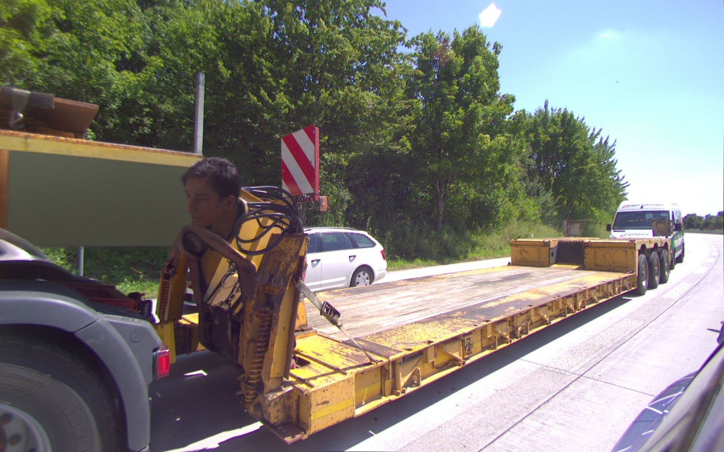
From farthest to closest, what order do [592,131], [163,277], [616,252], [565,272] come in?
[592,131], [616,252], [565,272], [163,277]

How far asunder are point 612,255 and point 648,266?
153 centimetres

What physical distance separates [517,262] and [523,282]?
3899mm

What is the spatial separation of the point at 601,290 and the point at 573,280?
0.45 meters

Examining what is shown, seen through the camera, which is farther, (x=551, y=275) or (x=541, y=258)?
(x=541, y=258)

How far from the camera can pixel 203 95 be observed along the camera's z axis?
240cm

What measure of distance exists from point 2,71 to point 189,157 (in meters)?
0.82

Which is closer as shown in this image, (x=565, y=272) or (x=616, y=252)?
(x=565, y=272)

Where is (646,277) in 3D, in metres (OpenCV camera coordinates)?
(6.35, 1.18, 8.22)

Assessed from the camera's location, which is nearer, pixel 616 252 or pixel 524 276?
pixel 524 276

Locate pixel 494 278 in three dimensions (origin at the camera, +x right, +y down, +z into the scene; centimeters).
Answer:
(243, 96, 660)

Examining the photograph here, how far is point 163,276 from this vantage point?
406 centimetres

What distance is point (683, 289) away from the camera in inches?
339

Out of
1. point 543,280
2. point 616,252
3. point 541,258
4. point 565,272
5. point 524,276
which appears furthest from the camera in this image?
point 541,258

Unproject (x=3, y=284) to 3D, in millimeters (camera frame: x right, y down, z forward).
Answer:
(-2469, 419, 2615)

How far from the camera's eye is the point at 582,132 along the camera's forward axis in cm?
3483

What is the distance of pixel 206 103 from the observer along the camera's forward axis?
7.93 feet

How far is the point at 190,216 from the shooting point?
194cm

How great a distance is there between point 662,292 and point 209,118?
32.7ft

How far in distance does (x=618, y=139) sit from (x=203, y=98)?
46.0 meters

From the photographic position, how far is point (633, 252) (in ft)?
26.0

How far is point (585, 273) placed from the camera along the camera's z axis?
7.28m

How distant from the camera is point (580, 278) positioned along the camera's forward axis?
21.4 ft
